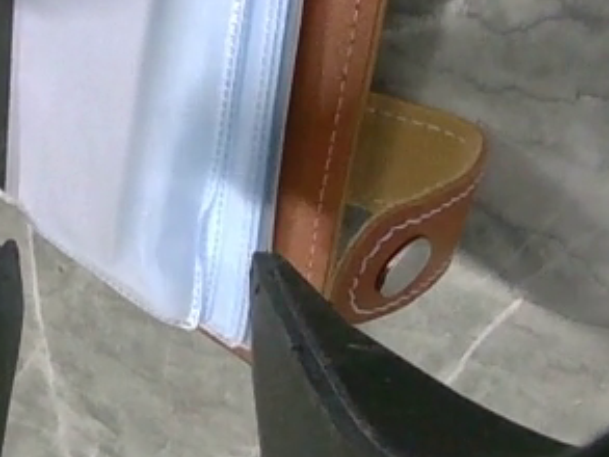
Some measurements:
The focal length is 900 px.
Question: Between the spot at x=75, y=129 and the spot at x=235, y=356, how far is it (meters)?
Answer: 0.063 m

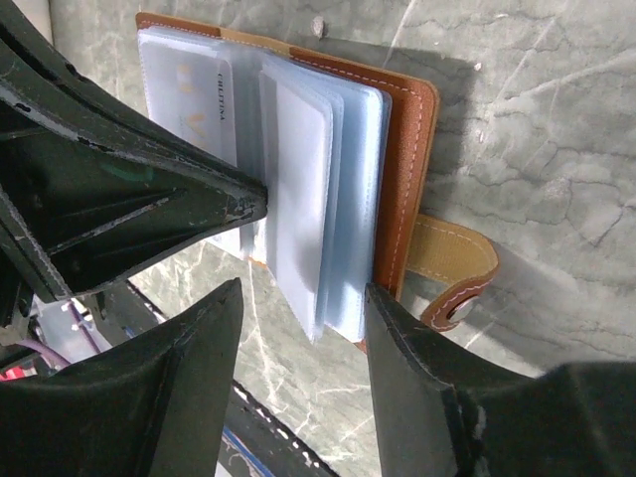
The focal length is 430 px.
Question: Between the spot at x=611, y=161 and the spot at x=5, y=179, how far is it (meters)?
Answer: 0.156 m

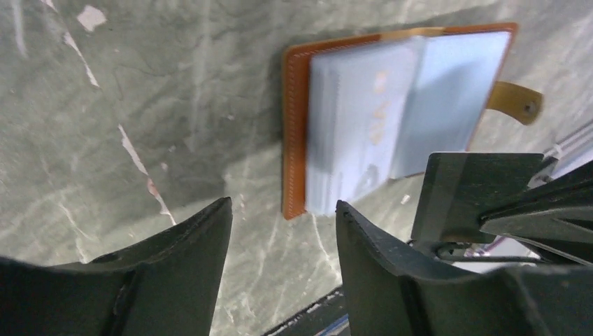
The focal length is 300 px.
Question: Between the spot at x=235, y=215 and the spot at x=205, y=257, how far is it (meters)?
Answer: 0.064 m

